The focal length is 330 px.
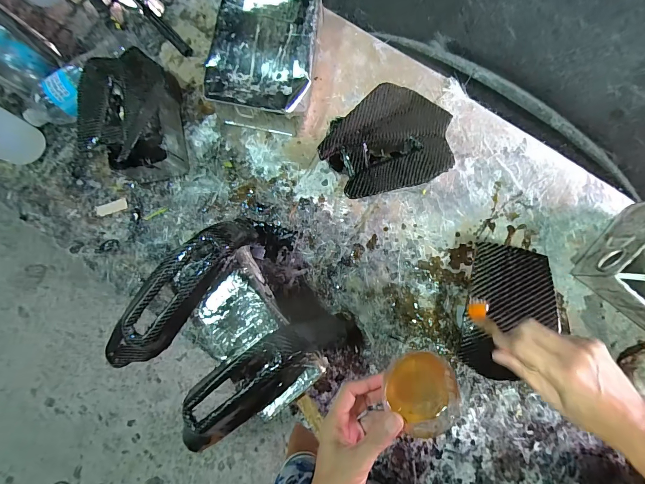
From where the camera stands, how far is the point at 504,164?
1.895ft

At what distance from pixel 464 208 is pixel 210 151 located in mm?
491

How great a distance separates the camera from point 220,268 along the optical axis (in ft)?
1.40

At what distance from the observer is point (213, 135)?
650 millimetres

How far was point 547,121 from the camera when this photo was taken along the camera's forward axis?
1.05 metres

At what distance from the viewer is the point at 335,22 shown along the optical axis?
647mm

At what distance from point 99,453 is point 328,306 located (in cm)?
122.6

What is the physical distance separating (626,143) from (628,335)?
30.36 inches

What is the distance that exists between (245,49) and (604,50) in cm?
97.1

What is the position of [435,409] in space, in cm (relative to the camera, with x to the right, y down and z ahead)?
(11.8, 17.3, 33.8)

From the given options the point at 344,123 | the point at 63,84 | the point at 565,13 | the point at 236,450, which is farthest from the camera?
the point at 236,450

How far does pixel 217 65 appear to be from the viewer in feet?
1.84

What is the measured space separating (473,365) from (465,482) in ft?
0.77

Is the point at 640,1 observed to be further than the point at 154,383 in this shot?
No

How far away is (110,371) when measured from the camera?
51.41 inches

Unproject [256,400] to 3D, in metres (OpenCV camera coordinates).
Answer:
(-0.078, 0.191, 0.404)

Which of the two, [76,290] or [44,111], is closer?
[44,111]

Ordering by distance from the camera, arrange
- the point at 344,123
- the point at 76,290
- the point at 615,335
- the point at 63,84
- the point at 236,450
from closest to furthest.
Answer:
1. the point at 344,123
2. the point at 615,335
3. the point at 63,84
4. the point at 236,450
5. the point at 76,290

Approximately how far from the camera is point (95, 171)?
641 millimetres

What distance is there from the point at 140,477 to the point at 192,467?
190mm

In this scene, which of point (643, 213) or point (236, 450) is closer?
point (643, 213)

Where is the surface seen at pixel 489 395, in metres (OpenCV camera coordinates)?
(0.281, 0.256, 0.539)

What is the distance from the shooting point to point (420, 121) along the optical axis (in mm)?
474
